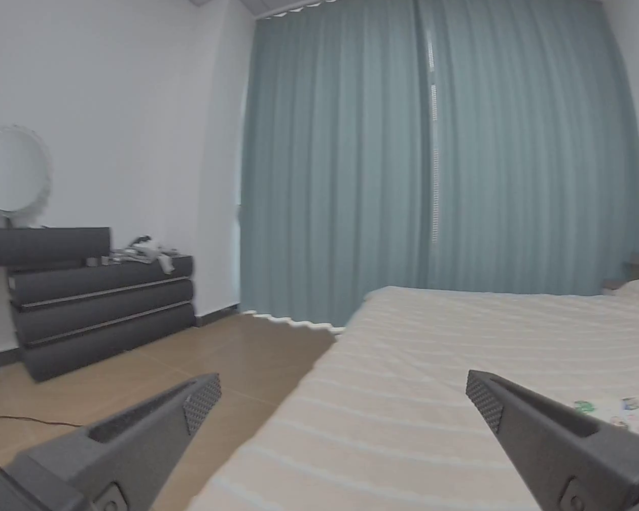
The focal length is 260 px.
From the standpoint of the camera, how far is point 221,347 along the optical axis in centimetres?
161.8

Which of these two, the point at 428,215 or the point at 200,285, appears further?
the point at 200,285

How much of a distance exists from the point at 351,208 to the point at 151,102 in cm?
176.8

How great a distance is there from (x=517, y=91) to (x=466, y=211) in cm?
98.3

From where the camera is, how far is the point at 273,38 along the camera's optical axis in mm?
2012

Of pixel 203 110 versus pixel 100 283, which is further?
pixel 203 110

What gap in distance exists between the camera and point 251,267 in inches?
86.83

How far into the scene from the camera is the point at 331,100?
1854 millimetres

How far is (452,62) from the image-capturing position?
4.901 feet

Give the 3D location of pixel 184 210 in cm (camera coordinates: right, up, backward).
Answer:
(-102.1, 33.2, -187.2)

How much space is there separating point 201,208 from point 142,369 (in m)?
1.164

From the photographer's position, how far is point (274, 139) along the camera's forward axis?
2.046 metres

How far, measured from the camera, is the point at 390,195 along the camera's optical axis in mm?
1753

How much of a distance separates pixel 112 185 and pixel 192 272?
0.844m

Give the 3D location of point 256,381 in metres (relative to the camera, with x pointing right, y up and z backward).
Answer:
(-0.322, -0.631, -1.238)

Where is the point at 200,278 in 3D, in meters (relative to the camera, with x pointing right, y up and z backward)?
(-0.907, -0.176, -1.920)

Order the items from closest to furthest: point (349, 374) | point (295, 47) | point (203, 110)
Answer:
point (349, 374) → point (203, 110) → point (295, 47)

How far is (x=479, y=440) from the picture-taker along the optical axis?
12.60 inches

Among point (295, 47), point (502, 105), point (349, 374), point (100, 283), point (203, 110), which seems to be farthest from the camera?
point (295, 47)

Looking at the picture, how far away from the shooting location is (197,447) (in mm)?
762

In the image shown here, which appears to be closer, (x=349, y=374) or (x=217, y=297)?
(x=349, y=374)

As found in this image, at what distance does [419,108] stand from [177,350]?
228.1 cm

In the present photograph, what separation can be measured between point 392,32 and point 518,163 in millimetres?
1415
